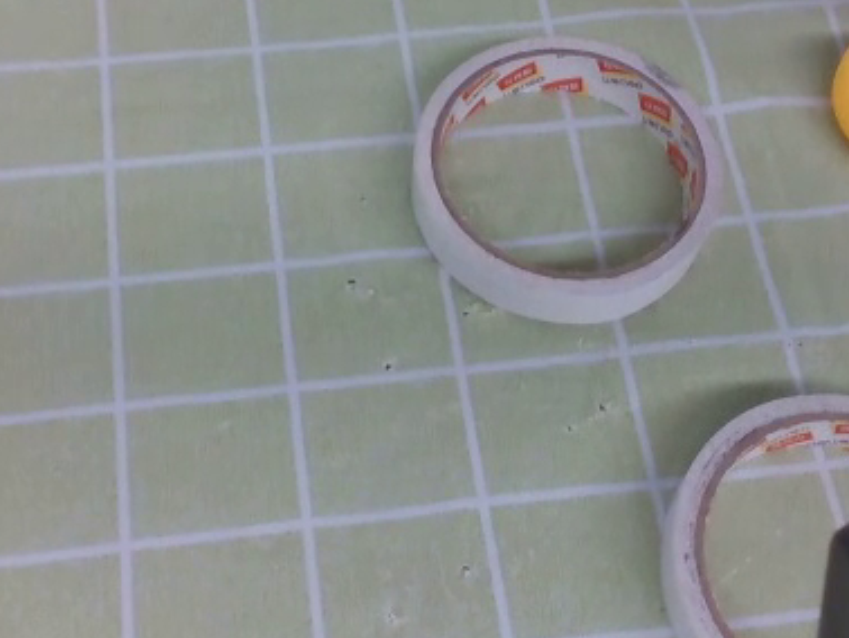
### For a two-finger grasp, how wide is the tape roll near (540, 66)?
It measures about 99 mm.

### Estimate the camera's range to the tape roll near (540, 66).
475 mm.

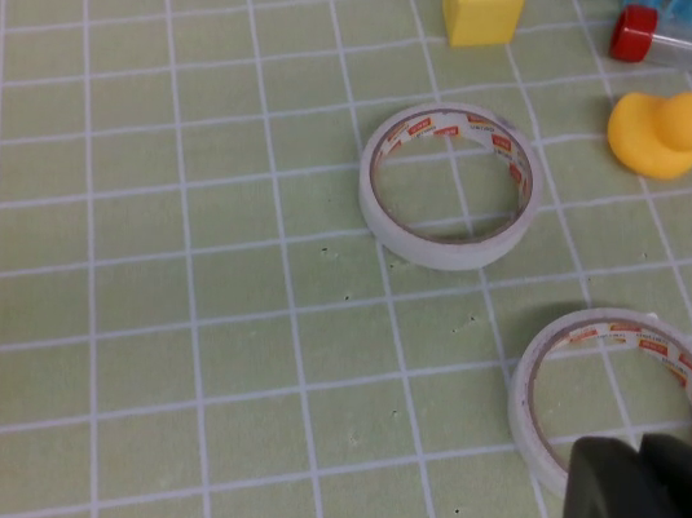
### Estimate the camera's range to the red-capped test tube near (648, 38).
484 mm.

